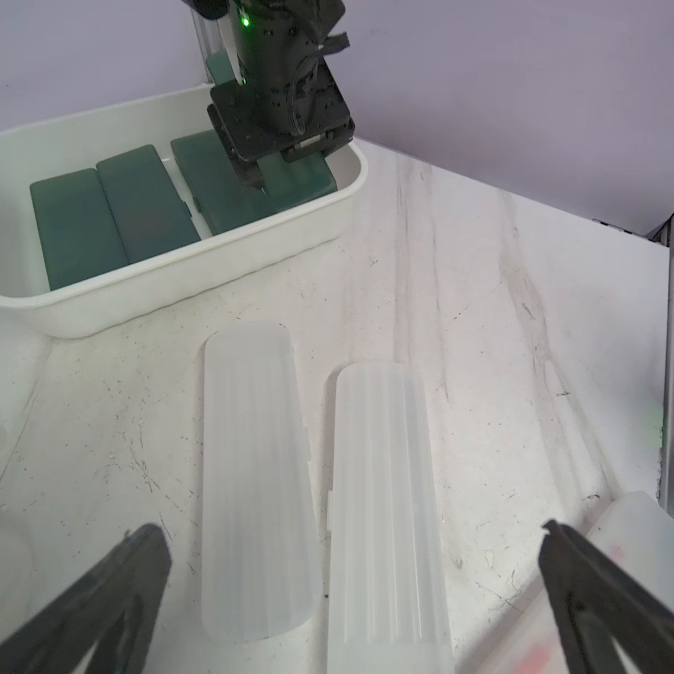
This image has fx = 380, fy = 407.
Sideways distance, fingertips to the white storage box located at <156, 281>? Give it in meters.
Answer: 0.176 m to the left
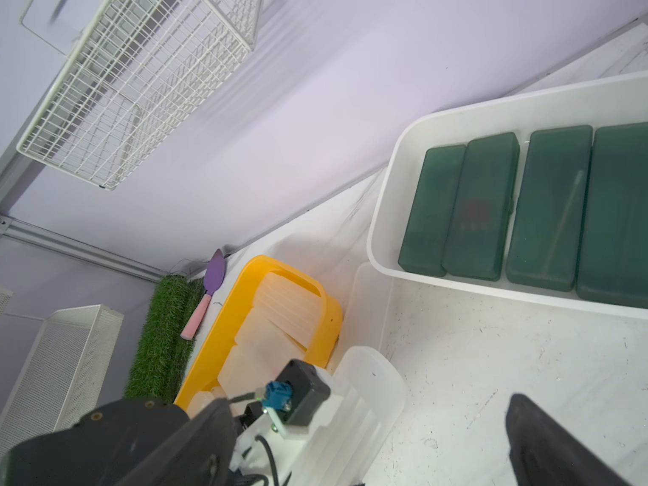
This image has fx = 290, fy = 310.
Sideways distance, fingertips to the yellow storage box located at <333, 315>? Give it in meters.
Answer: 0.052 m to the left
